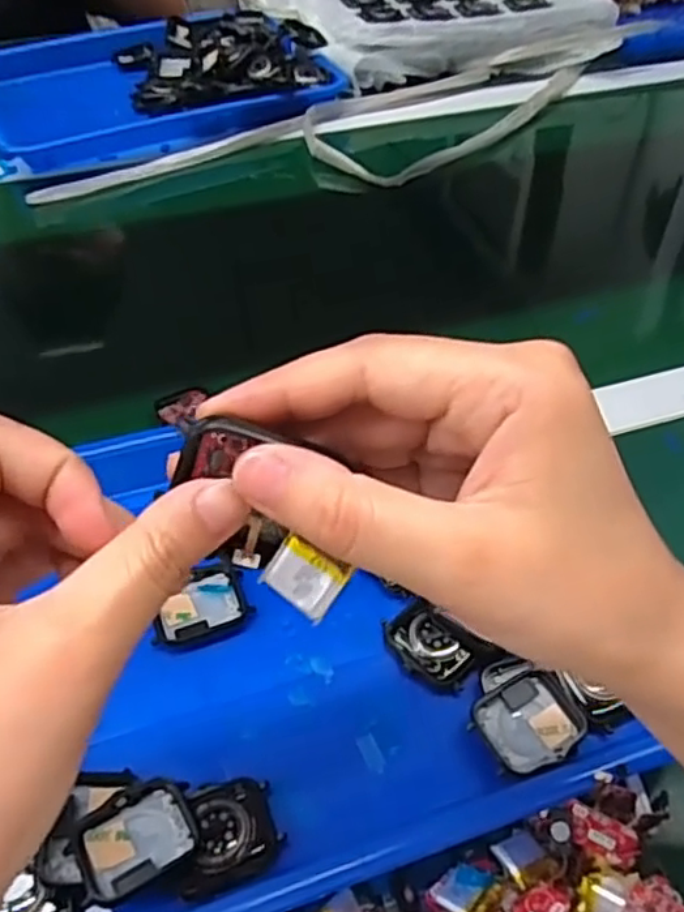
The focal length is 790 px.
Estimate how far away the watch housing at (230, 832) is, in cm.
30.8
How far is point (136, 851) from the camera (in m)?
0.295
